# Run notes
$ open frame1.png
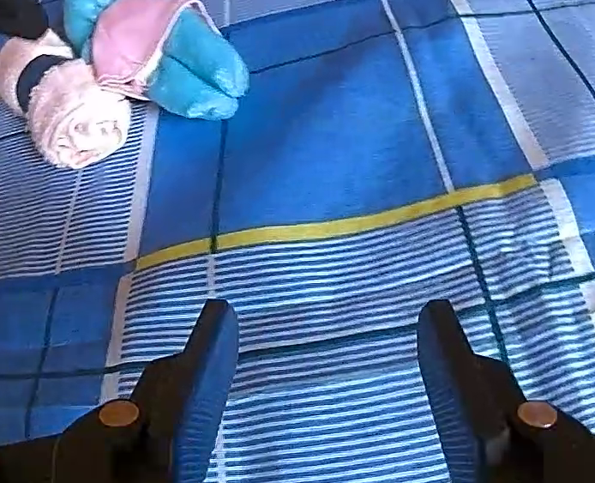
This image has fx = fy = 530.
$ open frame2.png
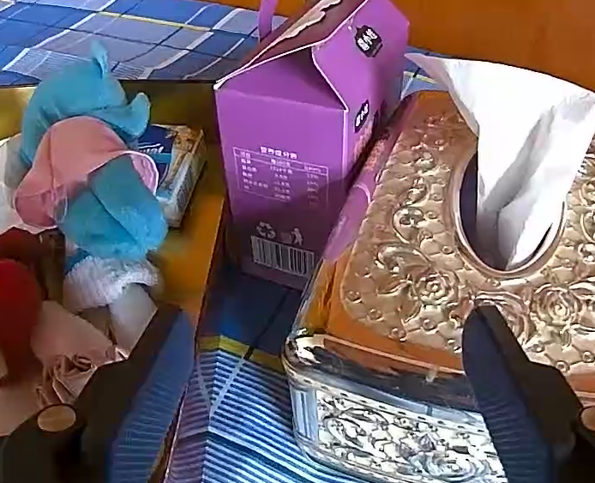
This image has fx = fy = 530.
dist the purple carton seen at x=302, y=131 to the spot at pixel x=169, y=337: 0.122 metres.
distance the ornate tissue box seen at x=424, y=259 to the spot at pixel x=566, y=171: 0.060 metres.
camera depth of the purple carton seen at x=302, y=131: 0.207 metres.
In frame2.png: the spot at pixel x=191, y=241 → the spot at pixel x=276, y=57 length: 0.145 metres.
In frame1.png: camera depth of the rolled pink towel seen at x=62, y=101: 0.232 metres.
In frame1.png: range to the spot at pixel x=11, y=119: 0.291 metres.
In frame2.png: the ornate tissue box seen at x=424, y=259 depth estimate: 0.164 metres.
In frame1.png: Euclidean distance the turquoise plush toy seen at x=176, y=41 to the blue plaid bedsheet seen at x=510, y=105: 0.158 metres.
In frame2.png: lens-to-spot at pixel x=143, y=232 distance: 0.217 metres.
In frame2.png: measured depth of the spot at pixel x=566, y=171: 0.165 metres.
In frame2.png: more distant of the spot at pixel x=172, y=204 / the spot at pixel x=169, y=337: The spot at pixel x=172, y=204.
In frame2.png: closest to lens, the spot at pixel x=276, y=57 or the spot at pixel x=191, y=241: The spot at pixel x=276, y=57.
